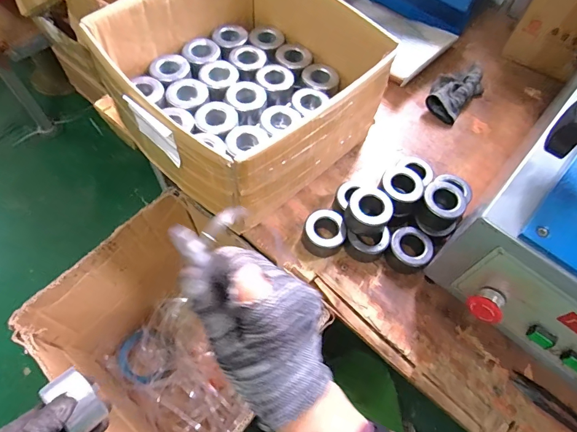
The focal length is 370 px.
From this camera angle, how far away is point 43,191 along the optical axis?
1.32 metres

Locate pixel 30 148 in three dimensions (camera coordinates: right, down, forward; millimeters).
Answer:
(-972, -253, 1387)

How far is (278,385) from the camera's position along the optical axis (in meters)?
0.23

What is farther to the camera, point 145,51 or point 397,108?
point 397,108

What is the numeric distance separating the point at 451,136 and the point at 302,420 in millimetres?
591

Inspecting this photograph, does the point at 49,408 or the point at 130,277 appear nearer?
the point at 49,408

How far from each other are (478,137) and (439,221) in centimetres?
23.8

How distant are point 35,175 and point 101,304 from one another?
0.99 m

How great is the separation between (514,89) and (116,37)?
0.73 meters

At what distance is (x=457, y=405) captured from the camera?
458 millimetres

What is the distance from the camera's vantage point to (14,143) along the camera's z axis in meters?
1.40

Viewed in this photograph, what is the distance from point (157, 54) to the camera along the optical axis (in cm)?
60.2

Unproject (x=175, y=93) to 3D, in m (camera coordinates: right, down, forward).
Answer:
(-0.175, -0.190, 0.571)

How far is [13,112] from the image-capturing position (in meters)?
1.59

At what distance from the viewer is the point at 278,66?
0.61 metres

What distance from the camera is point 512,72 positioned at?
0.76 meters

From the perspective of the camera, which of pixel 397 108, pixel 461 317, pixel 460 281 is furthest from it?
pixel 397 108

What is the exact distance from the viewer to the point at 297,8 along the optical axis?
24.57 inches

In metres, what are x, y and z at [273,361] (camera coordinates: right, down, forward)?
(-0.010, 0.091, 0.229)

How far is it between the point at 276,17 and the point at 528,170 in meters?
0.48

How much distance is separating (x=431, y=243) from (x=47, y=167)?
4.512ft

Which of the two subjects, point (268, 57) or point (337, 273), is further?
point (268, 57)

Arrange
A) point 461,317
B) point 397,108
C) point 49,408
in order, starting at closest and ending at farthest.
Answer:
1. point 49,408
2. point 461,317
3. point 397,108
